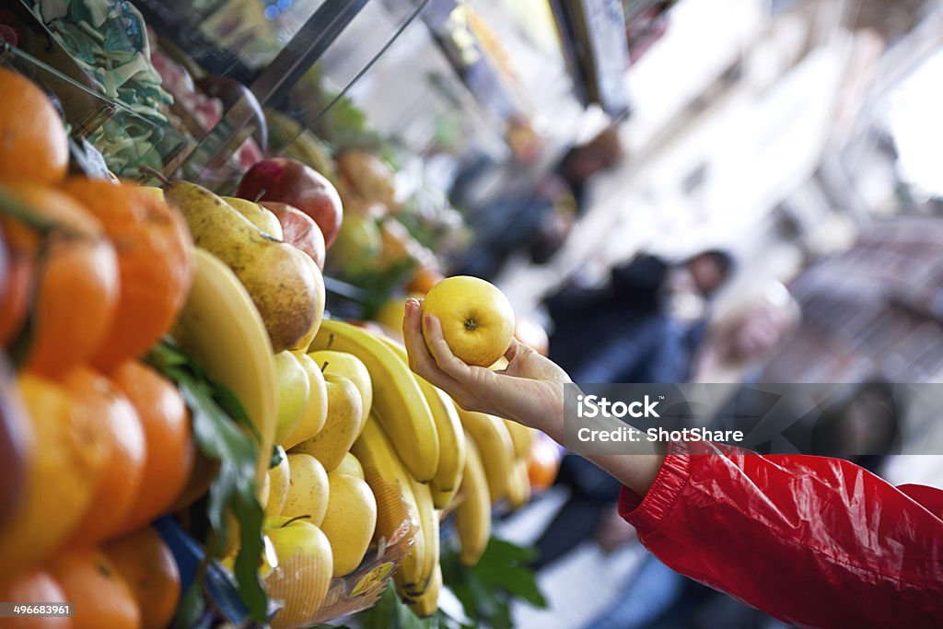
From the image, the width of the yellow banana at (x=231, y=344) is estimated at 4.0 centimeters.
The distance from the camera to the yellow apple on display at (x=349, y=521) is 78.7 centimeters.
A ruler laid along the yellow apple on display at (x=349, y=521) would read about 6.6 centimeters.
